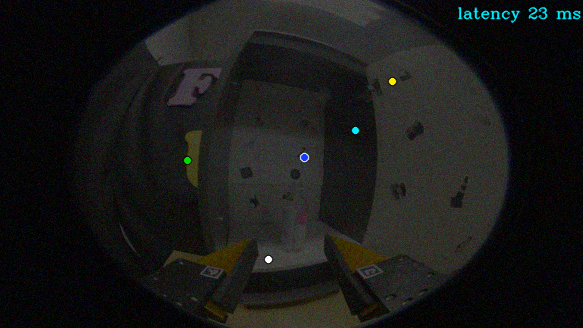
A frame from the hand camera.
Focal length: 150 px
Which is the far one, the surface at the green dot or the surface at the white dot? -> Of the pair the surface at the green dot and the surface at the white dot, the one farther out is the surface at the green dot.
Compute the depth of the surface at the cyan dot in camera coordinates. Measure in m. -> In camera coordinates, the surface at the cyan dot has a depth of 0.409 m.
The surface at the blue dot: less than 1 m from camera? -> yes
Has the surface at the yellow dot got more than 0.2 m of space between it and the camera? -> yes
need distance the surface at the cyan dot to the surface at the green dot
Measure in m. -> Measured point to point, the surface at the cyan dot and the surface at the green dot are 0.700 m apart.
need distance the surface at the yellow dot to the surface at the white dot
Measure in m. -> In the real scene, the surface at the yellow dot and the surface at the white dot are separated by 0.591 m, point to point.
